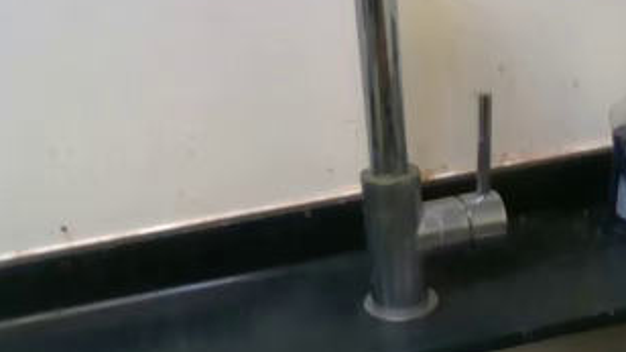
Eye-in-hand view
**If I'm looking through this camera, how far away is the off-white wall at (21, 43) (meters)?**
approximately 0.446 m

**Find which of the point at (43, 241) and the chrome faucet at (381, 68) lies farther from the camera.**
the point at (43, 241)

**What is the distance between the chrome faucet at (381, 68) and the off-white wall at (21, 43), measured point to point (meters)?**
approximately 0.240 m

**Say the depth of the point at (47, 194). I need it in meters.**
approximately 0.476 m

**Need depth of the point at (346, 298) from the camera. I need it in meters.**
approximately 0.461 m

**The point at (472, 57) from the point at (47, 194), distance (meters)?**
approximately 0.328 m

**How far is the point at (525, 17) from where the picture was taken (meters)?**
approximately 0.511 m

